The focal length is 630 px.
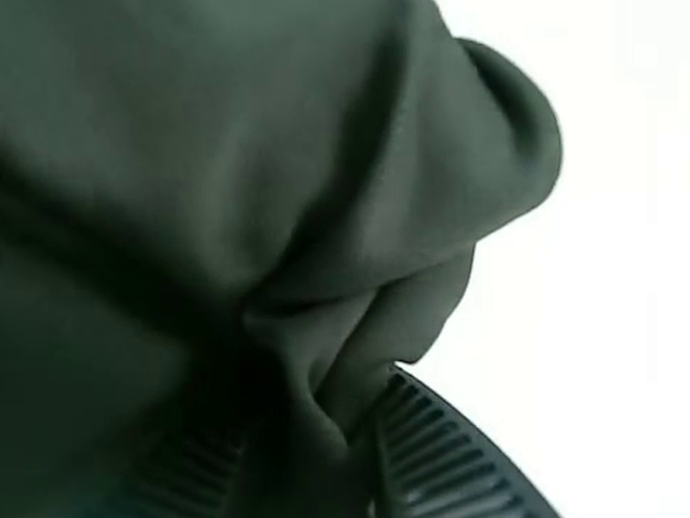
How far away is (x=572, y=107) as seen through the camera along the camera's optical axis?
0.24 meters

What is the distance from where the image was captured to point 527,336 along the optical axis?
24.6cm

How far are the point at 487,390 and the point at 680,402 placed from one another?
0.10 metres

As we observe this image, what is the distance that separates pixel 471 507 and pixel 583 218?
0.19 metres

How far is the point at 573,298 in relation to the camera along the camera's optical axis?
0.25 m

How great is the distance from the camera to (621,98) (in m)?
0.25

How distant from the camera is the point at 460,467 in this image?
0.316ft

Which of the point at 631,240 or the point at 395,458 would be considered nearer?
the point at 395,458

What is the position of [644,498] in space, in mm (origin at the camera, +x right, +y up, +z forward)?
(130, -105, 274)

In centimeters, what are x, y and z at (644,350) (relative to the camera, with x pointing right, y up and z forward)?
(12.7, -3.9, 26.8)

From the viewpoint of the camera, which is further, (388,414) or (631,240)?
(631,240)

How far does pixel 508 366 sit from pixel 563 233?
5.6cm

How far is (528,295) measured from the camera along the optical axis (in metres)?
0.24

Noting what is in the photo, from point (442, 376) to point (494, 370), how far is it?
23mm

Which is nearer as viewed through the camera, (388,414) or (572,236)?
(388,414)

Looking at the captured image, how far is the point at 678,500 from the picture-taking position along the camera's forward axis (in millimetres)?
282

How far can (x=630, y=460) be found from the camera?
0.887 feet

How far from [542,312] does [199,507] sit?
0.617 feet

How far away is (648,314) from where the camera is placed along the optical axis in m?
0.27

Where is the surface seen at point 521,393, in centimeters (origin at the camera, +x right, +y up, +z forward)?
(6.9, -5.3, 24.7)

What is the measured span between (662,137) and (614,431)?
0.12 metres
